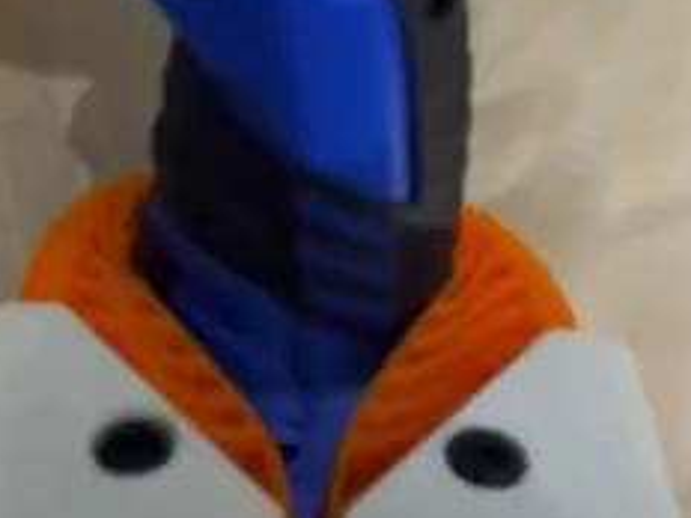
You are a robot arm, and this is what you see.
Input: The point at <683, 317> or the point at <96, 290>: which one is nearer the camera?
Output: The point at <96, 290>
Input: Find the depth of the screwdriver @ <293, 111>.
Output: 5.4 in
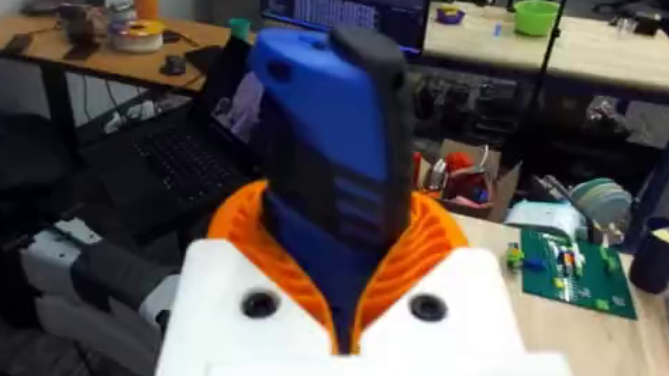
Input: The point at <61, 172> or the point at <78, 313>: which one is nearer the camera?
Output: The point at <78, 313>
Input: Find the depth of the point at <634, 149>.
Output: 79.9 in
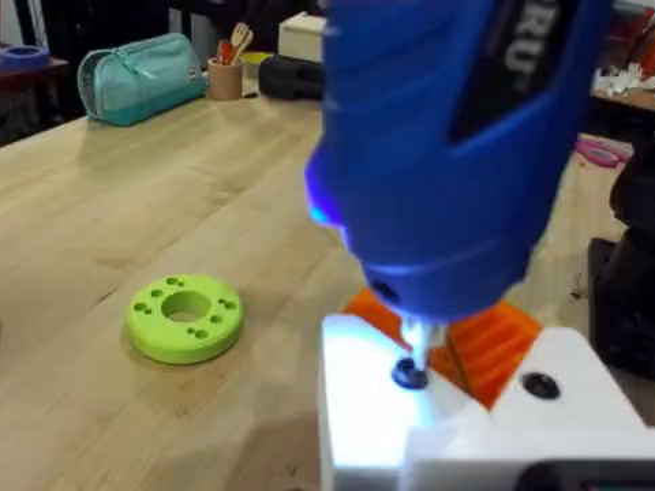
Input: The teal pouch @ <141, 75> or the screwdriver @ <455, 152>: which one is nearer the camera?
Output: The screwdriver
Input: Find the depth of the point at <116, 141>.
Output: 26.1 in
